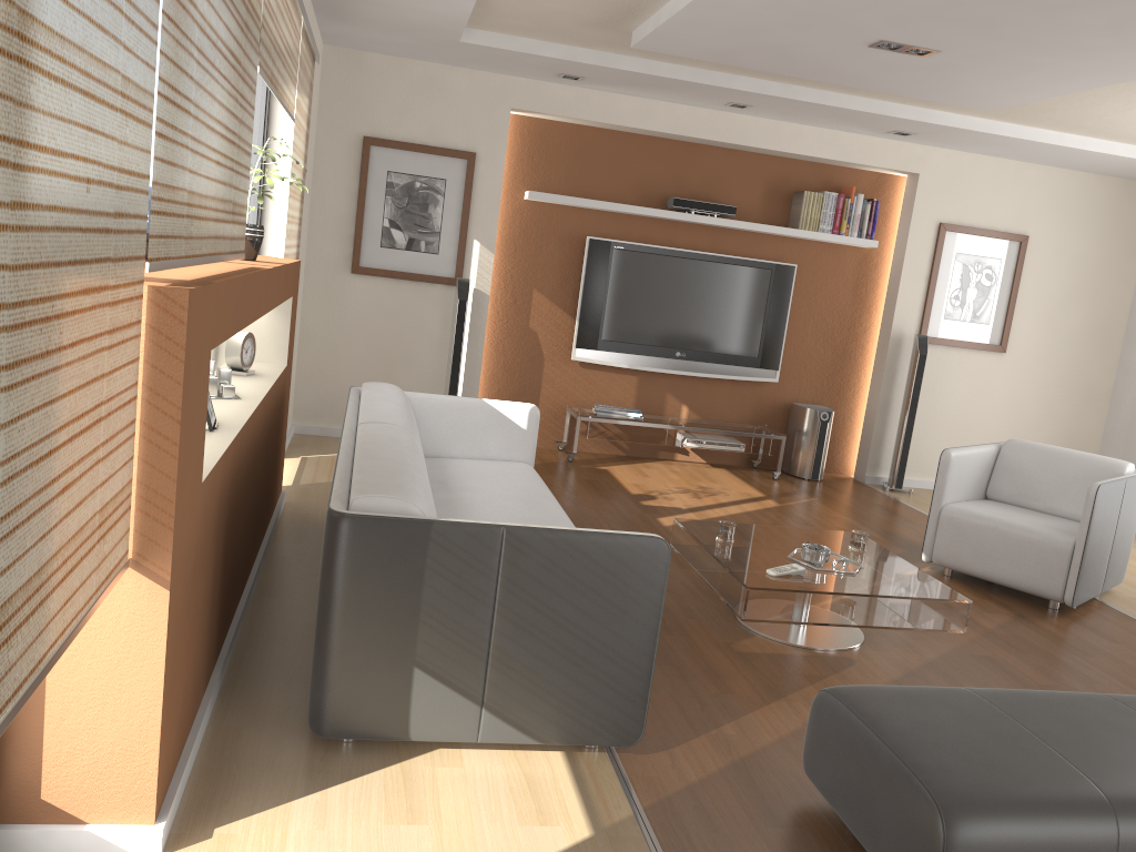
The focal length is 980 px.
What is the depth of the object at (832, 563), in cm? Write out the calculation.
Edge pixels: (787, 557), (861, 567)
True size: about 30.1 cm
Apparent size = sqrt((861 - 787)^2 + (567 - 557)^2) = 75 px
Depth = focal length * true size / apparent size = 980 * 30.1 / 75 = 393.3 cm
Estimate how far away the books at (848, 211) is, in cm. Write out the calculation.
Edge pixels: (853, 187), (843, 235)
True size: about 36.4 cm
Apparent size = sqrt((853 - 843)^2 + (235 - 187)^2) = 49 px
Depth = focal length * true size / apparent size = 980 * 36.4 / 49 = 728.0 cm
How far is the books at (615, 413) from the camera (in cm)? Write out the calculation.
Edge pixels: (593, 410), (642, 416)
True size: about 35.6 cm
Apparent size = sqrt((642 - 593)^2 + (416 - 410)^2) = 49 px
Depth = focal length * true size / apparent size = 980 * 35.6 / 49 = 712.0 cm
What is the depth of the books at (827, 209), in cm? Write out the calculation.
Edge pixels: (831, 191), (824, 233)
True size: about 31.0 cm
Apparent size = sqrt((831 - 824)^2 + (233 - 191)^2) = 43 px
Depth = focal length * true size / apparent size = 980 * 31.0 / 43 = 706.5 cm
